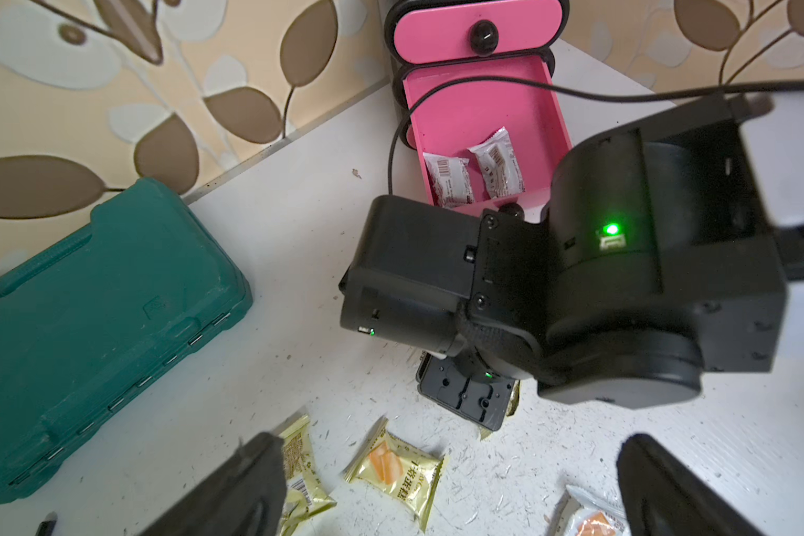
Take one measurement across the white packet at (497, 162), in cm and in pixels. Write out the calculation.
True size ≈ 7.3 cm
Edge pixels: (487, 139), (512, 194)
Apparent size = √((512 − 487)² + (194 − 139)²) = 60 px
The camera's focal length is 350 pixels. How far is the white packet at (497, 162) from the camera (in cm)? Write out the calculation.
Distance from the camera = focal length × true size ÷ apparent size = 350 × 7.3 ÷ 60 = 42.6 cm
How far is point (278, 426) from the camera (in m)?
0.325
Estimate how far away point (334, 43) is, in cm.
49.2
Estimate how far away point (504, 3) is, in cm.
34.8
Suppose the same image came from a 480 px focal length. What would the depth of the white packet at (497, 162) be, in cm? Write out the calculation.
Distance from the camera = focal length × true size ÷ apparent size = 480 × 7.3 ÷ 60 = 58.4 cm
